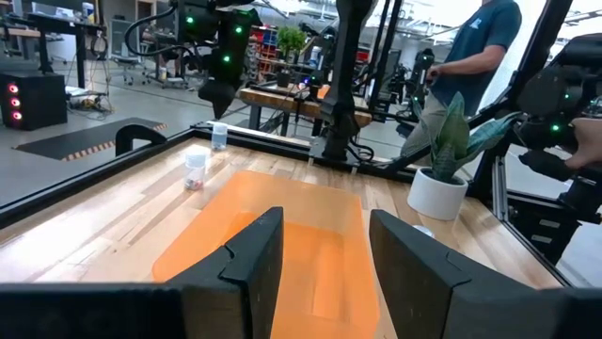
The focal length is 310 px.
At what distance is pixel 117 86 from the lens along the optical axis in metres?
4.466

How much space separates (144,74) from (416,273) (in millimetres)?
5731

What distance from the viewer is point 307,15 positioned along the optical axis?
3612mm

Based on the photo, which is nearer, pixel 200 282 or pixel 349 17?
pixel 200 282

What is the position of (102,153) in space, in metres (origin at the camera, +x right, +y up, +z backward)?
(-1.690, 0.151, -2.534)

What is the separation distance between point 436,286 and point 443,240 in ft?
1.650

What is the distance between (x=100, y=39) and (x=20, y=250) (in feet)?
15.625

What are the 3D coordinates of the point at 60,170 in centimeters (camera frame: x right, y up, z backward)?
(-174.2, 0.8, -216.2)

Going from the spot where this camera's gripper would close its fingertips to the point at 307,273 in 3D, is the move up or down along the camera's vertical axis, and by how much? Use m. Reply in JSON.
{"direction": "down", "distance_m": 0.106}

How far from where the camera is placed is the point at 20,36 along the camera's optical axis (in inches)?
115.82

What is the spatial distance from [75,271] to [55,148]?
9.283 feet

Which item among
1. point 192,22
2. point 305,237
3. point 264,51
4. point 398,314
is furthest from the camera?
point 264,51

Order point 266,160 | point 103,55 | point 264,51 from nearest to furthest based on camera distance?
point 266,160
point 264,51
point 103,55

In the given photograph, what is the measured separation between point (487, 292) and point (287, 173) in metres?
0.617

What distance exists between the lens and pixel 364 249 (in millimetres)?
334

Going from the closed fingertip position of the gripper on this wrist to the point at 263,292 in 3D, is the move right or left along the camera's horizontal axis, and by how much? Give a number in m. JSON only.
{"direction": "left", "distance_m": 0.021}

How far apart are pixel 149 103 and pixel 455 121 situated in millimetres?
4150

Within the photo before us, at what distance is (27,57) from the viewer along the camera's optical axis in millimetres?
3175

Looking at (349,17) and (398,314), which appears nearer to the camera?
(398,314)

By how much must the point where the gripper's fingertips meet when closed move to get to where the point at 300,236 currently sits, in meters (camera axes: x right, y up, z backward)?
(-0.014, -0.076, -0.337)

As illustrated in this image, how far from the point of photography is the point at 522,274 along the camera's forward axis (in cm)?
45.8

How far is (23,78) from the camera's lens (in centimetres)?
263.9

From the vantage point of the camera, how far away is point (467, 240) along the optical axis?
52.5 cm

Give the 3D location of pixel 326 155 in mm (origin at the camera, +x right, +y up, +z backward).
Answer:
(58, 40, -755)

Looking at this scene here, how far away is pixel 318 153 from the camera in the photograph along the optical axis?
0.764 meters

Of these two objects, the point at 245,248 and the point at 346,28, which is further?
the point at 346,28

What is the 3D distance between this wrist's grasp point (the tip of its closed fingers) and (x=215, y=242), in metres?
0.310
